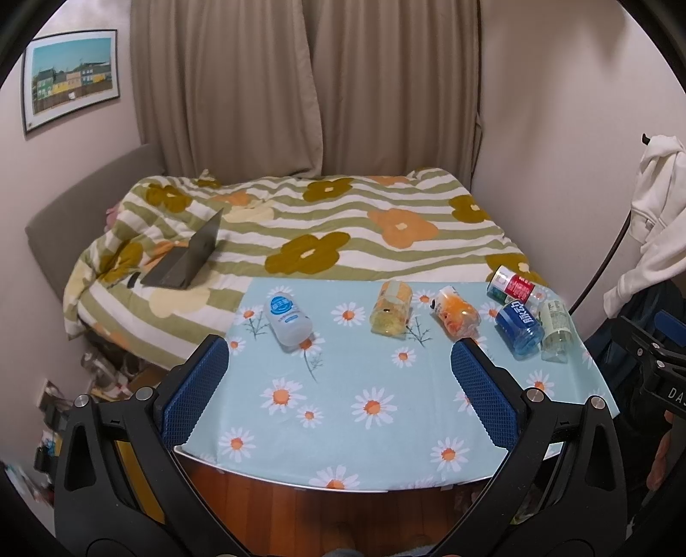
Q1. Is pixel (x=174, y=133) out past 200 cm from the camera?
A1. no

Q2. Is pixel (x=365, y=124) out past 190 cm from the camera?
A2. no

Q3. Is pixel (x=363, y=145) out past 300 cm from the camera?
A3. no

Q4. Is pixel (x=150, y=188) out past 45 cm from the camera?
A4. yes

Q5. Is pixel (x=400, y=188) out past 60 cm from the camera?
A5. yes

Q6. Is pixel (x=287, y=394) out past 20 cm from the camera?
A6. yes

